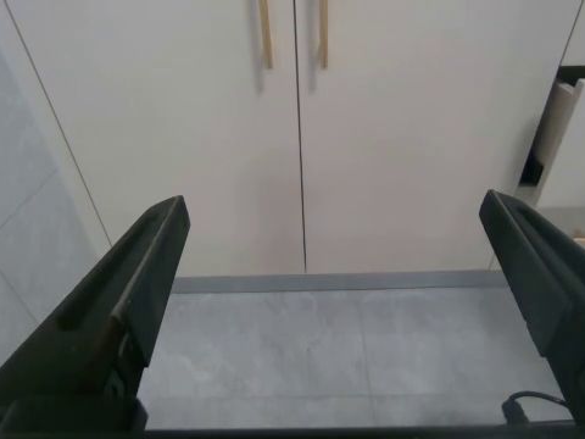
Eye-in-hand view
- The spot at (238,160) — depth in millimetres? Just the number.
= 741
- Tell me the distance from the viewpoint to the spot at (235,416). Use millimetres. Just the number.
= 785
- What distance separates the spot at (232,385) from the camera in millimetres? Just the number.
= 839
- What's farther from the viewpoint: the spot at (49,293) or the spot at (411,343)?
= spot at (411,343)
- Determine whether the spot at (173,103) or the spot at (347,404) is closer to the camera.
= spot at (173,103)
- Using depth, how far is the spot at (347,404) from the spot at (235,416) in millimetres? Just the number.
= 224
